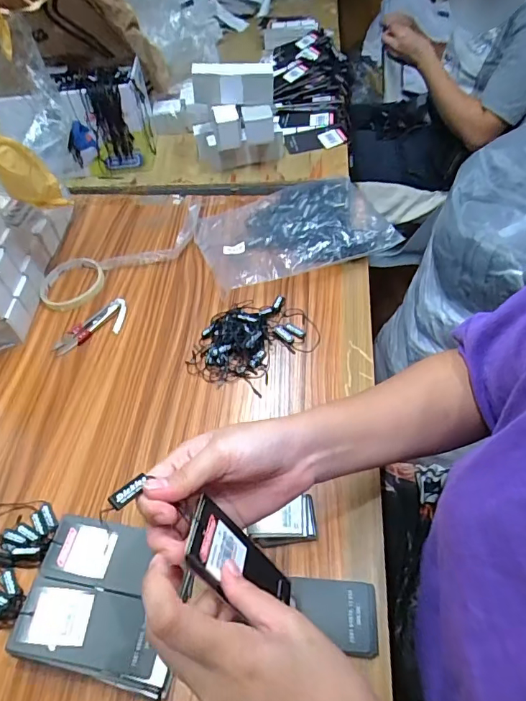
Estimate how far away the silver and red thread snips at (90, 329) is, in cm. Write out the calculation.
Opposite edges: (57, 354), (126, 305)
Physical span: about 10.6 cm
Span in the image = sqrt((126 - 57)^2 + (354 - 305)^2) = 85 px
Focal length: about 450 px
Depth = focal length * physical span / span in the image = 450 * 10.6 / 85 = 56.1 cm
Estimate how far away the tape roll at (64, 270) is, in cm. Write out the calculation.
Opposite edges: (41, 301), (101, 267)
Physical span: about 9.4 cm
Span in the image = sqrt((101 - 41)^2 + (301 - 267)^2) = 69 px
Depth = focal length * physical span / span in the image = 450 * 9.4 / 69 = 61.3 cm
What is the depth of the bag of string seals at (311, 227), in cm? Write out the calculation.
Opposite edges: (205, 259), (381, 215)
Physical span: about 25.4 cm
Span in the image = sqrt((381 - 205)^2 + (259 - 215)^2) = 181 px
Depth = focal length * physical span / span in the image = 450 * 25.4 / 181 = 63.1 cm
